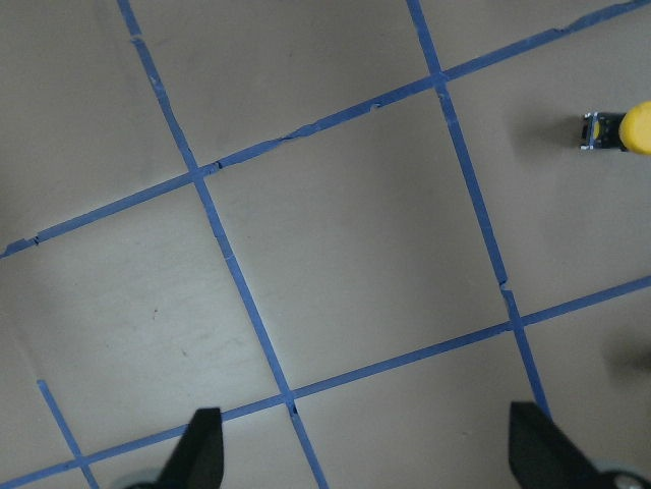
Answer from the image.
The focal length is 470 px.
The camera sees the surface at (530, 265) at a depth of 17.5 inches.
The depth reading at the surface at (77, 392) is 19.9 inches.
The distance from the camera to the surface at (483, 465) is 19.3 inches.
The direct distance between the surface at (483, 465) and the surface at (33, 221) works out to 20.5 inches.
